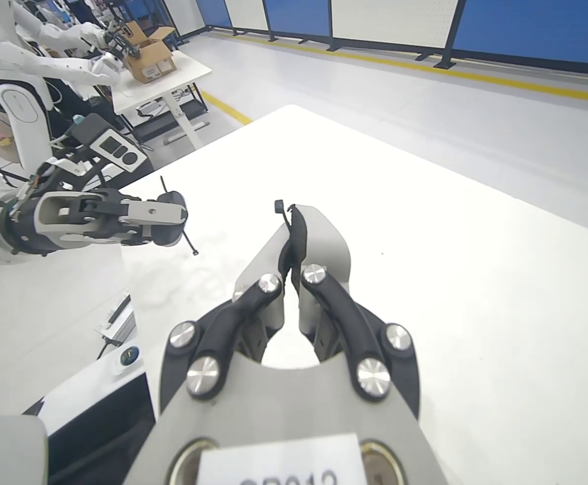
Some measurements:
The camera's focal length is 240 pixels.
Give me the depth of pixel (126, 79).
1.40 m
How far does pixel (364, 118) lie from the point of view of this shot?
1.63 m
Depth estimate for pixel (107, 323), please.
1.09 m
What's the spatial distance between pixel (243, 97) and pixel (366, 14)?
1.43 m
